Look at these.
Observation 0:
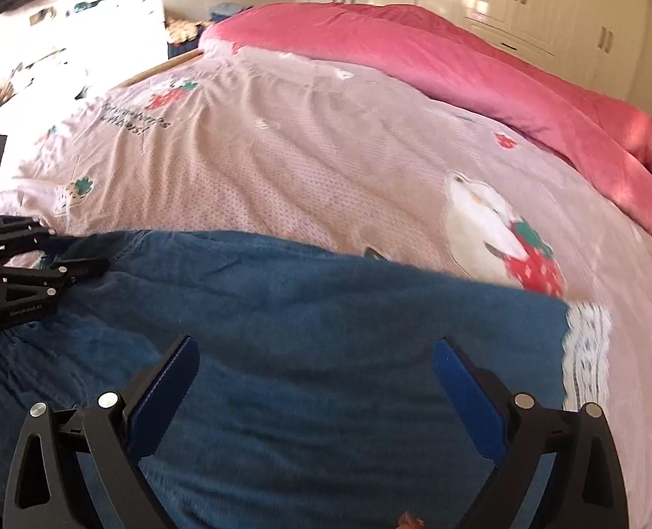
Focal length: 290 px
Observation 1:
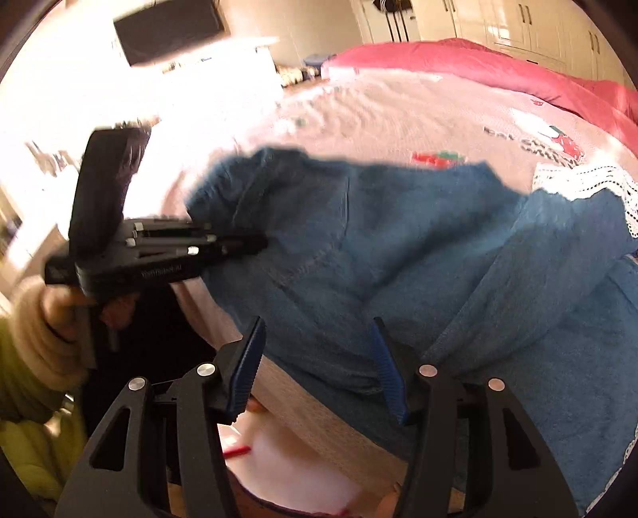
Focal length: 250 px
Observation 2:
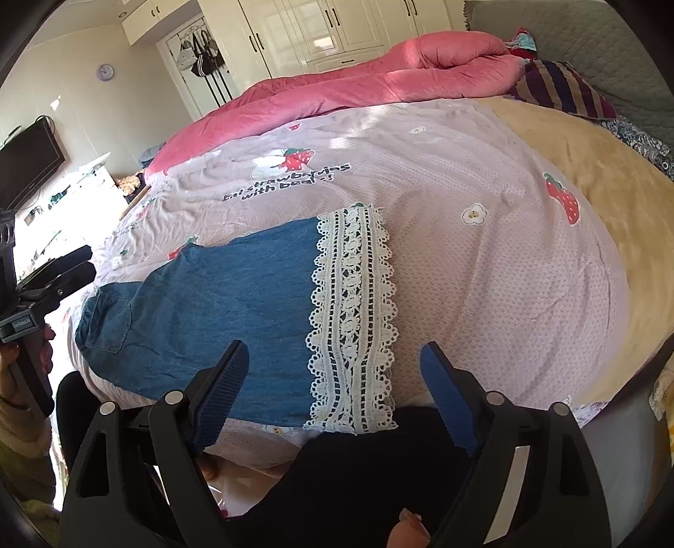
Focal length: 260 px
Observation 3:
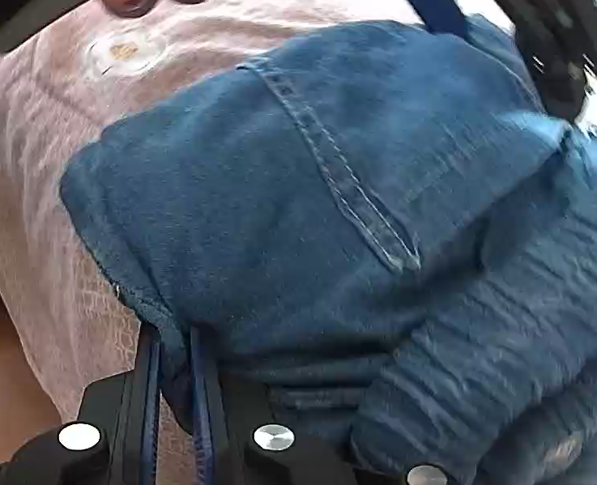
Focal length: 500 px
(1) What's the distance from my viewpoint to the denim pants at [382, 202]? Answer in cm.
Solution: 11.4
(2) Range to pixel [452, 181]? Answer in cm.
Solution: 11.5
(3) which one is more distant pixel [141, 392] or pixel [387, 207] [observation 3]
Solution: pixel [387, 207]
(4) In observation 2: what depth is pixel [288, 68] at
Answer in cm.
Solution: 197.9
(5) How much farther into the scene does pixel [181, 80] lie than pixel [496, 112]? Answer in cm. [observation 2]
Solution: 178.1
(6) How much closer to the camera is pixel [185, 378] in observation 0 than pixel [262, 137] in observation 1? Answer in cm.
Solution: 34.1
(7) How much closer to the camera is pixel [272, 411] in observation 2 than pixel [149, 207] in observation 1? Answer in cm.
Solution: 21.7
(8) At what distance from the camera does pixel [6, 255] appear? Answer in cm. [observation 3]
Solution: 19.1
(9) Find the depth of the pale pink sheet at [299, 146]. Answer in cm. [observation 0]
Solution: 29.6
